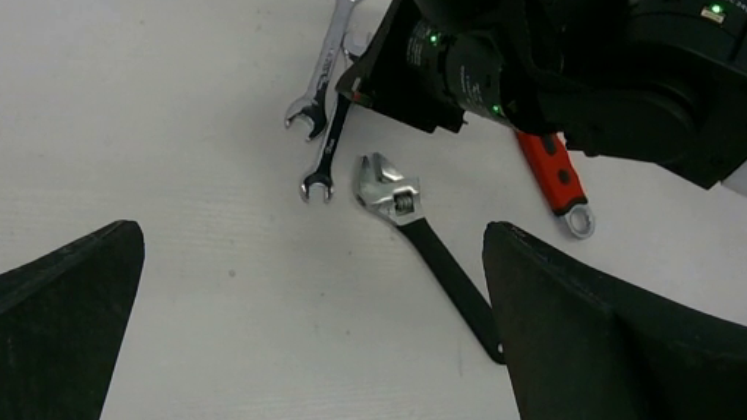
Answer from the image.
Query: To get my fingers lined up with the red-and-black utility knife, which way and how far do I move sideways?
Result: 184 millimetres to the right
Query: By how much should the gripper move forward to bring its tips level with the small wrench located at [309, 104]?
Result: Around 228 millimetres
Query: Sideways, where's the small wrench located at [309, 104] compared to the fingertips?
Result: 12 millimetres to the left
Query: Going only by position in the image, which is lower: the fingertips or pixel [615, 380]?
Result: Pixel [615, 380]
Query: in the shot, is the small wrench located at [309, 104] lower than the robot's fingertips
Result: No
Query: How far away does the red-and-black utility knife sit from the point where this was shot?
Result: Around 478 millimetres
